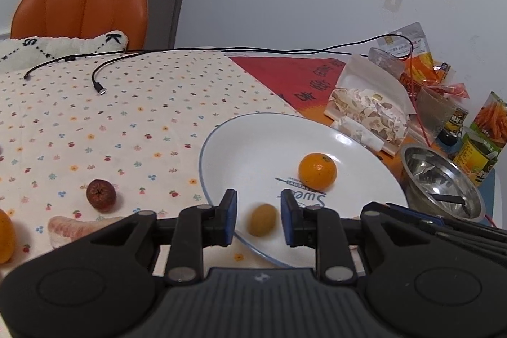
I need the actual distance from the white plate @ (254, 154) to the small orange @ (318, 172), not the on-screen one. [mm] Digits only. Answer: 70
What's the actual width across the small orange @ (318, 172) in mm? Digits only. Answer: 39
